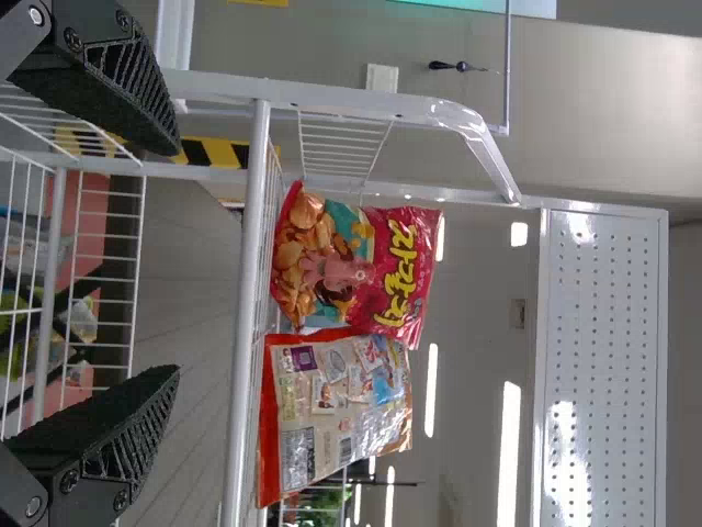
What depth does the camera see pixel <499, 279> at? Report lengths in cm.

249.9 cm.

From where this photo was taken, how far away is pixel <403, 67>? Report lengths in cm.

160.4 cm.

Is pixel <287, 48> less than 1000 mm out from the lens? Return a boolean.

False

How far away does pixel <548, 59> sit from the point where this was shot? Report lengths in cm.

164.0 cm.

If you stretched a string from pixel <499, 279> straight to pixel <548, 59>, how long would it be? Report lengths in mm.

1236 mm.

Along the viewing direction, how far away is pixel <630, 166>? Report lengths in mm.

1627 mm.

